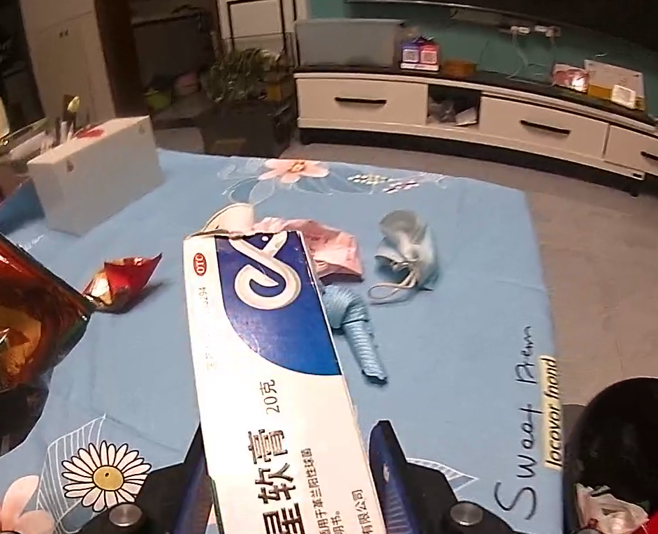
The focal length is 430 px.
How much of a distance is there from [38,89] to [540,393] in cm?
368.5

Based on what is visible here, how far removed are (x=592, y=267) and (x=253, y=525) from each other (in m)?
1.394

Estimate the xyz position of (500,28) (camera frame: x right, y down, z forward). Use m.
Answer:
(0.826, -1.164, 1.721)

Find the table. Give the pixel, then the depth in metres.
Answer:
[473, 291], 0.400 metres

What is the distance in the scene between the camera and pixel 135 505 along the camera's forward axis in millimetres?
73

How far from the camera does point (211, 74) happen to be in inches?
78.87

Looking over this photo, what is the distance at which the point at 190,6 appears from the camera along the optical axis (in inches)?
140.30

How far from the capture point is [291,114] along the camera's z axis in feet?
6.463

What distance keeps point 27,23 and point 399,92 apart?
9.257 feet

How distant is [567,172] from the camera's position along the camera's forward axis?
1.764 m

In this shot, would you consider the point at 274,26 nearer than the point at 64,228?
No

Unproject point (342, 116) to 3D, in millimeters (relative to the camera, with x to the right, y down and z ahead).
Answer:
(70, -701, 1921)

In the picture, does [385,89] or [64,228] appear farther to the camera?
[385,89]

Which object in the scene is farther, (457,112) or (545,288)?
(457,112)

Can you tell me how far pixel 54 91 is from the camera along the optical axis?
2587mm

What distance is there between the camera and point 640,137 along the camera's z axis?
4.966ft

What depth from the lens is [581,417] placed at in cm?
26.0

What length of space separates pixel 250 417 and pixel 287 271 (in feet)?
0.162
